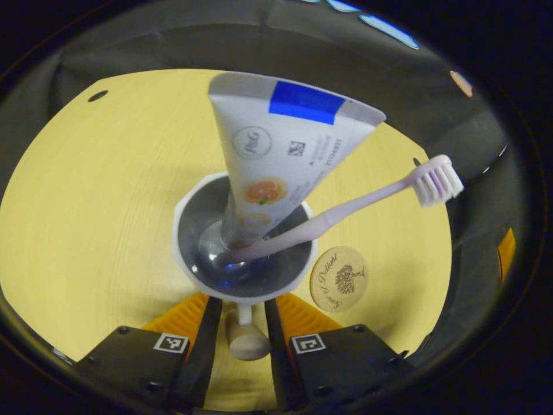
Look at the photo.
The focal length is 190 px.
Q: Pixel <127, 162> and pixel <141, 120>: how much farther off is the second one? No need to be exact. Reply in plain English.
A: Roughly 0.03m farther from the camera.
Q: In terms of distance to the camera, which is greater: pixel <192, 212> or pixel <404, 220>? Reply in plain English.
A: Farther: pixel <404, 220>
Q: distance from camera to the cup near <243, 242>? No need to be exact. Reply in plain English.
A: Somewhere near 0.12m.
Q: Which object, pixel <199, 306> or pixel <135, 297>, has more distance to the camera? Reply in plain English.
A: Probably pixel <135, 297>.
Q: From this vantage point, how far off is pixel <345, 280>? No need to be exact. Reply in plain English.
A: I'd estimate 0.23m.
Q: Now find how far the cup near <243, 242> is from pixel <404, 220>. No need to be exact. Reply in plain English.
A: Somewhere around 0.38m.
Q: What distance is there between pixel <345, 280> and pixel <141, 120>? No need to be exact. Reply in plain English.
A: My estimate is 0.43m.
